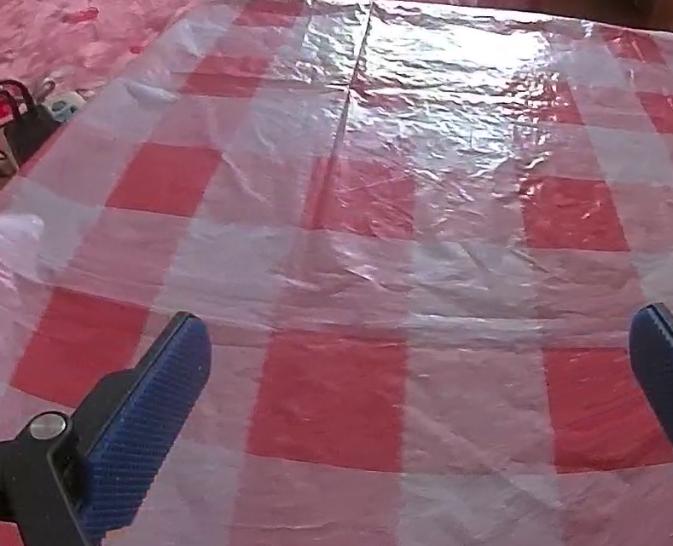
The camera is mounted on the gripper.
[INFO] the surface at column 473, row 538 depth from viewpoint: 16 centimeters.
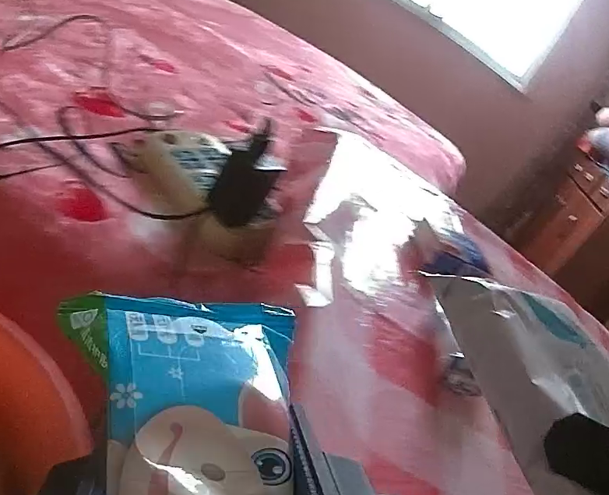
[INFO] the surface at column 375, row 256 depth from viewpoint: 37 centimeters.
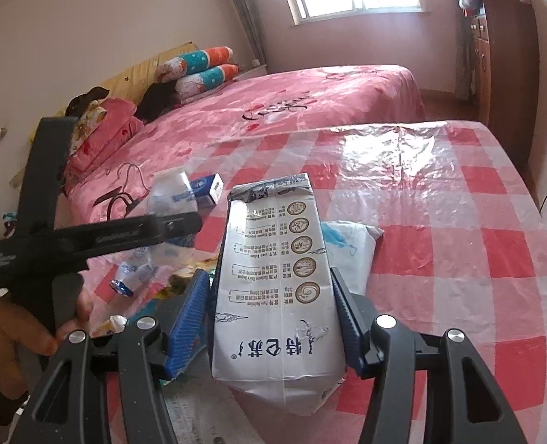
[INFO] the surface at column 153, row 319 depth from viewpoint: 7 centimeters.
